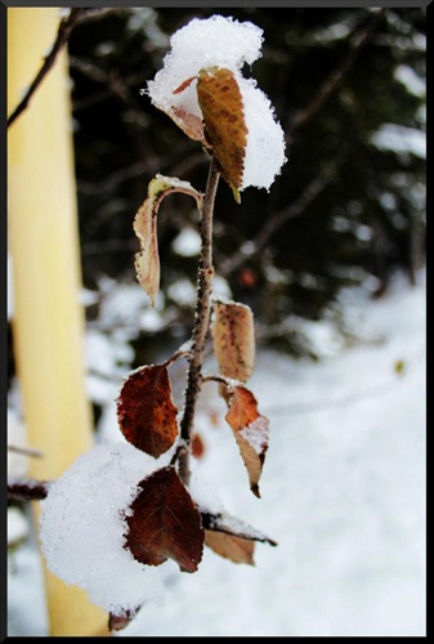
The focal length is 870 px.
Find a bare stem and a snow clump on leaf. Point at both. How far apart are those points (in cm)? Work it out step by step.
Bare stem: at (200, 318), depth ≈ 27.0 cm
Snow clump on leaf: at (231, 58), depth ≈ 26.1 cm
Offset across the image ≈ 7.9 cm
Depth offset = 27.0 − 26.1 = 0.9 cm
Total distance = √(offset across the image² + depth offset²) = √(7.9² + 0.9²) = 8.0 cm
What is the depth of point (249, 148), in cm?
25.6
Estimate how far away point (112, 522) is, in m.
0.277
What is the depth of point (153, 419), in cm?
27.1
